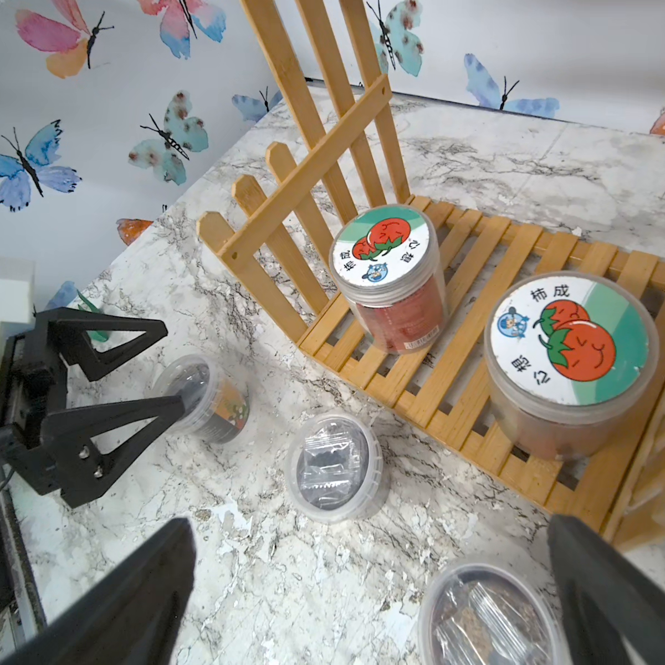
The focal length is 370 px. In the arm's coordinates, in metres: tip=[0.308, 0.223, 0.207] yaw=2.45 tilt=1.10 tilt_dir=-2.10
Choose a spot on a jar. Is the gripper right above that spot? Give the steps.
Jar: at (572, 336)
Where the gripper would land: (439, 578)
Error right in the image ~ 0.089 m
Error up in the image ~ 0.100 m
Image right, in the arm's axes = (cos(yaw), sin(yaw)) = (cos(2.45), sin(2.45)) = (-0.770, 0.638)
Image up, in the arm's axes = (-sin(yaw), cos(yaw)) = (-0.638, -0.770)
Move = error right * image right + error up * image up = 0.089 * (-0.770, 0.638) + 0.100 * (-0.638, -0.770) = (-0.132, -0.020) m
Target = tip + move = (0.308, 0.223) + (-0.132, -0.020) = (0.176, 0.203) m
Distance to move = sqrt((-0.132)**2 + (-0.020)**2) = 0.134 m
Lined up (within 0.02 m)? 0.134 >= 0.02, so no
